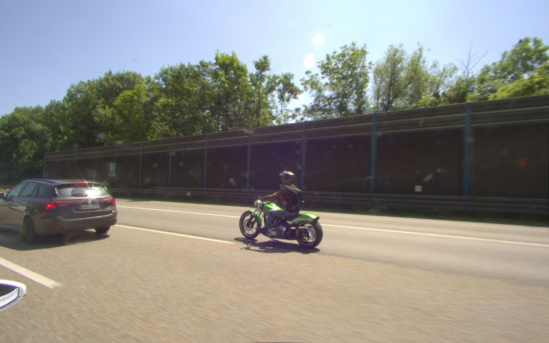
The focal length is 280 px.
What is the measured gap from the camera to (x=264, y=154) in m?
18.0

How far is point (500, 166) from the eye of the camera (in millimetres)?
11726

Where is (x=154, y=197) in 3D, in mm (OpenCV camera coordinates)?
(-9569, 1565, 22379)

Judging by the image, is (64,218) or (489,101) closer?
(64,218)

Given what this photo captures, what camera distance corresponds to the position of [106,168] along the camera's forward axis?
27.9 metres

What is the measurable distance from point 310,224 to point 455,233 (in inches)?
197

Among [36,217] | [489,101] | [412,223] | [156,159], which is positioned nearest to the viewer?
[36,217]

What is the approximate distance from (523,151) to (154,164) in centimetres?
2391

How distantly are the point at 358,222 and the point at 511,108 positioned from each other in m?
8.22

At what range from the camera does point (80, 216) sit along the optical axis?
6387mm

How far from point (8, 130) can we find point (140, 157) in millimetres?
56731

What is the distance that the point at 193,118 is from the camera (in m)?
25.6

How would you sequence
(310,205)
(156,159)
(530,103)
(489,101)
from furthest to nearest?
(156,159), (489,101), (530,103), (310,205)

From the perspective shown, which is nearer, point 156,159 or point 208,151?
point 208,151

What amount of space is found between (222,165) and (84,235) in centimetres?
1257

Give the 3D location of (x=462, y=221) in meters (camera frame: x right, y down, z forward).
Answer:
(7.21, 1.64, 10.76)

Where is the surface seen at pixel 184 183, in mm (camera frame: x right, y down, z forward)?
(-7080, 543, 21939)

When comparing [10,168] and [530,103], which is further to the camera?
[10,168]

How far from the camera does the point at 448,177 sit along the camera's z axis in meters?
12.7

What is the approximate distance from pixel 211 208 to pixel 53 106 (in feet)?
192

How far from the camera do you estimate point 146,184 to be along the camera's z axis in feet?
80.2

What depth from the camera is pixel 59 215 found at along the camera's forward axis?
6.10 metres

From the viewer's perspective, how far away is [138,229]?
8.55 meters
